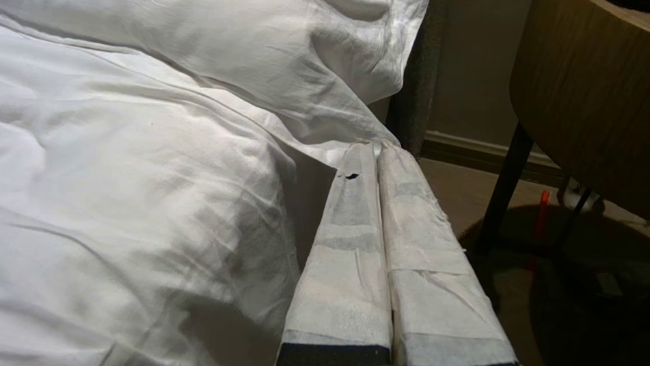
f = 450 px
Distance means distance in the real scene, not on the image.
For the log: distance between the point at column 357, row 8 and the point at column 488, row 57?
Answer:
Approx. 53.9 cm
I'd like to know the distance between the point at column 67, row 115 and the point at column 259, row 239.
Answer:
Approx. 14.8 cm
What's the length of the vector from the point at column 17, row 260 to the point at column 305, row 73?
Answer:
Approx. 20.2 cm
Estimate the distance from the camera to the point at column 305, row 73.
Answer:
Approx. 31.4 cm
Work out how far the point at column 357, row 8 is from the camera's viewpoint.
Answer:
Approx. 38.9 cm
